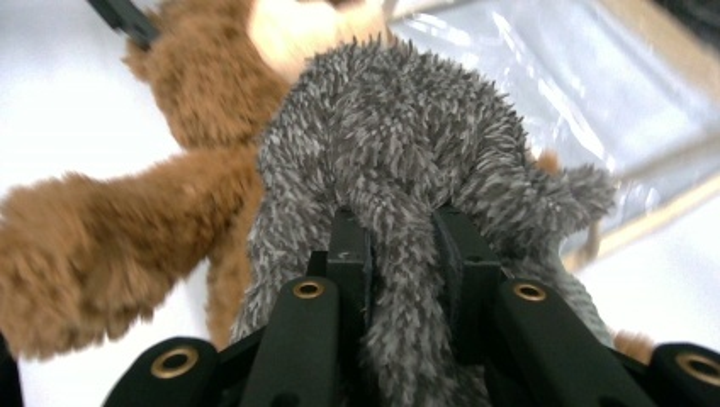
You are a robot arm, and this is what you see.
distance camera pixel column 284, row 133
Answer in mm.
116 millimeters

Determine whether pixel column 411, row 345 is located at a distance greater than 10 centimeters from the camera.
no

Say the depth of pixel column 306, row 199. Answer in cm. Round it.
10 centimeters

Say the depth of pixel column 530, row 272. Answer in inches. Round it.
4 inches

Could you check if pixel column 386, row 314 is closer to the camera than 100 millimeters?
yes

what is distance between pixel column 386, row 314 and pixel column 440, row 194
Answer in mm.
36 millimeters

